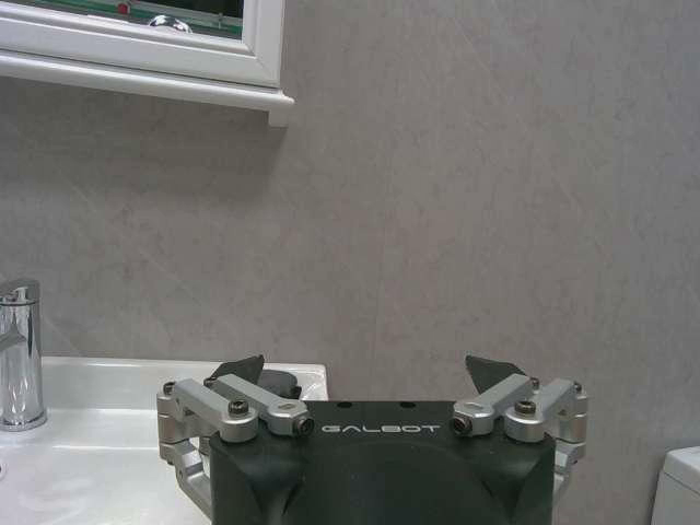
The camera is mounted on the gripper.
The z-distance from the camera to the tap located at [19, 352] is 20.6 inches.
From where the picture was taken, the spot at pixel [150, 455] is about 21.5 inches away.
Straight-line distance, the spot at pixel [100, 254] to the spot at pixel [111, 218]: 2.2 inches.
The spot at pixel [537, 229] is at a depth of 29.5 inches.
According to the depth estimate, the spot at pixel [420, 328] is 29.0 inches from the camera.
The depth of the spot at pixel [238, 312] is 26.6 inches.
